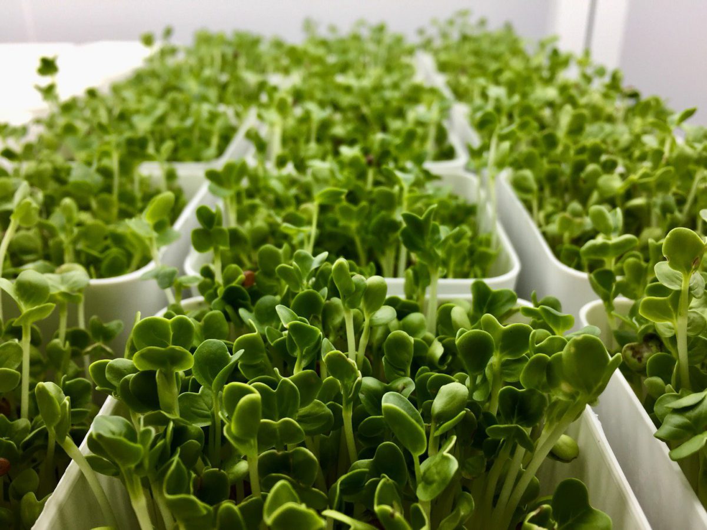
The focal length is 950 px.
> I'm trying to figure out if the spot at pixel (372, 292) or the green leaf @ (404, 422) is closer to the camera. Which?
The green leaf @ (404, 422)
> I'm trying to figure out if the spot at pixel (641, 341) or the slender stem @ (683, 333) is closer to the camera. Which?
The slender stem @ (683, 333)
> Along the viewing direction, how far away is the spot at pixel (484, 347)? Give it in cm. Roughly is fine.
About 18 centimeters
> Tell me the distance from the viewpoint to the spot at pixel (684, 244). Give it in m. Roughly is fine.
About 0.18 meters
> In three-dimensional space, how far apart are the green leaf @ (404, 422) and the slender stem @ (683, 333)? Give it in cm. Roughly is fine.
About 6 centimeters
